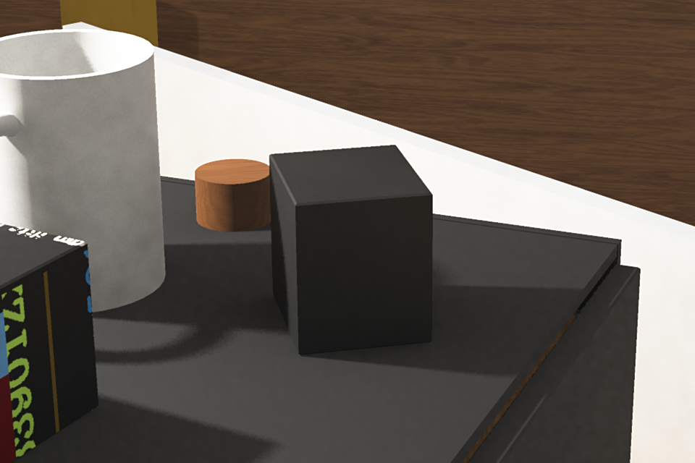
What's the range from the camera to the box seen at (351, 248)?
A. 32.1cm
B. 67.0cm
B

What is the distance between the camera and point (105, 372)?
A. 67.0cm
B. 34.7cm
A

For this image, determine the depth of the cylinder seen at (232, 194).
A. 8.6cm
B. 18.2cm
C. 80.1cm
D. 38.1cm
C

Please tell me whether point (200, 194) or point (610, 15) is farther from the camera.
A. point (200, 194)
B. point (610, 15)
B

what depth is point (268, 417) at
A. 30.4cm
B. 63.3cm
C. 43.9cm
B

